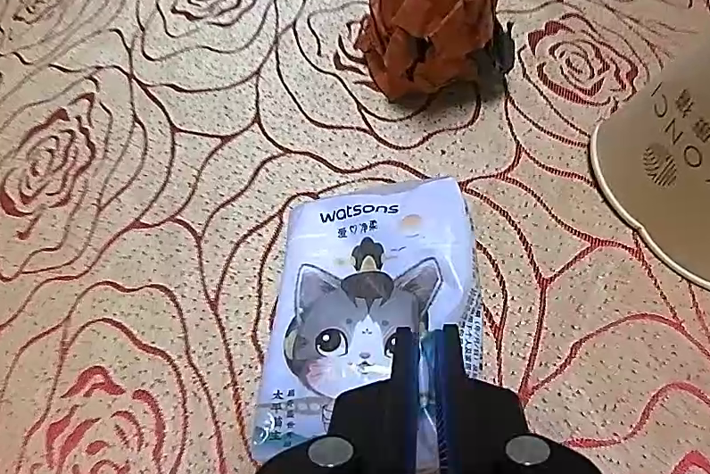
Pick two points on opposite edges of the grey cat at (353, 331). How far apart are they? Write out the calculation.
Actual span ≈ 4.0 cm
Endpoints: (334, 397), (379, 245)
Apparent span = √((379 - 334)² + (397 - 245)²) = 159 px
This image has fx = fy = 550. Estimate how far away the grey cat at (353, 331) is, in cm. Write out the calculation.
Distance = focal length · actual span / apparent span = 550 · 4.0 / 159 = 13.8 cm
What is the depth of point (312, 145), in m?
0.22
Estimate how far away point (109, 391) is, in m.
0.15
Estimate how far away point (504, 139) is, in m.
0.22
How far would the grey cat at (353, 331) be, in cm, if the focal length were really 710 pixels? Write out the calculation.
Distance = focal length · actual span / apparent span = 710 · 4.0 / 159 = 17.9 cm
